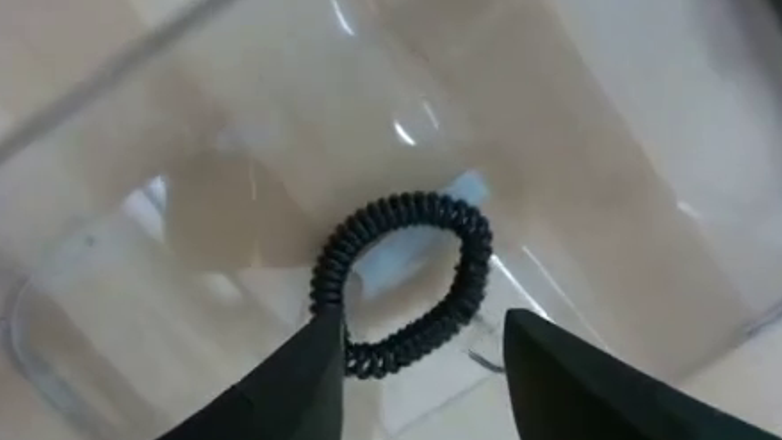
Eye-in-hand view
> With a tolerance of 0.8 centimetres, is the gripper pointed at the black coil at (401, 282)? Format: JSON
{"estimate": false}
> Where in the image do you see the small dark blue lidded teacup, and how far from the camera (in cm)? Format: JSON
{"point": null, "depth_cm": null}
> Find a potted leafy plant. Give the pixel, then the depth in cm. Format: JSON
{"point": null, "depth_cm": null}
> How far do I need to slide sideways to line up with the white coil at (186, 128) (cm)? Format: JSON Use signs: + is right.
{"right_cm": null}
